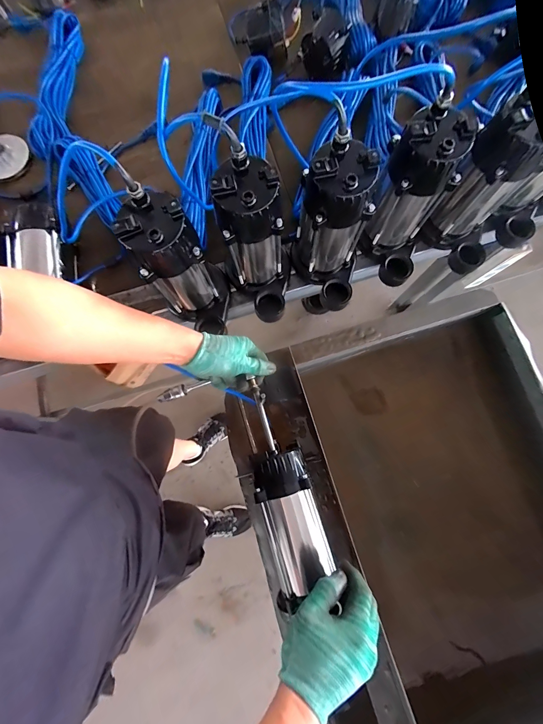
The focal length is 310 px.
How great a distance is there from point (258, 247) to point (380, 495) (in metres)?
0.606

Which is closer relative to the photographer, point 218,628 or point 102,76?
point 102,76

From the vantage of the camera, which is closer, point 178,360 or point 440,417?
point 178,360

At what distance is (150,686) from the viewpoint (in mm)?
1214

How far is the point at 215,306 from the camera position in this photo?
1.869 feet

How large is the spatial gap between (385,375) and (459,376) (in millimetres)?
174

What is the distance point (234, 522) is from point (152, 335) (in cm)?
107.0

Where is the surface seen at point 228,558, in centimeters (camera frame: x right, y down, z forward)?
(-17.8, 81.0, 125.7)

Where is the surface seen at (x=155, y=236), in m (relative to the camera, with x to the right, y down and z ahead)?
(-0.140, -0.152, 0.369)

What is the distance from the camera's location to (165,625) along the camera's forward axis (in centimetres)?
129.4

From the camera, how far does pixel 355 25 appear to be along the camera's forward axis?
64.5 centimetres

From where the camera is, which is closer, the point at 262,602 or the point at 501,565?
the point at 501,565

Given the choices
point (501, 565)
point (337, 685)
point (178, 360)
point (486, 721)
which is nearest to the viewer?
point (337, 685)

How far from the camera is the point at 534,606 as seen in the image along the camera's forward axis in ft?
2.056

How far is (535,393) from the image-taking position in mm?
596

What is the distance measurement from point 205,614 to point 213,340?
1364 millimetres

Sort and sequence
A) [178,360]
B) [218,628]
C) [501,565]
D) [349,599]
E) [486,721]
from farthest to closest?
[218,628] > [501,565] > [486,721] > [178,360] > [349,599]

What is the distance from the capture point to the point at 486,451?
0.683 metres

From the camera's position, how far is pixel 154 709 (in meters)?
1.173

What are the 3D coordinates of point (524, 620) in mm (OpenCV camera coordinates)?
(521, 533, 628)

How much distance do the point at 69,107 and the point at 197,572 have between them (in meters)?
1.577

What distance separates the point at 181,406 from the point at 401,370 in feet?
3.179

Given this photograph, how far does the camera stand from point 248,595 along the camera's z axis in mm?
1292
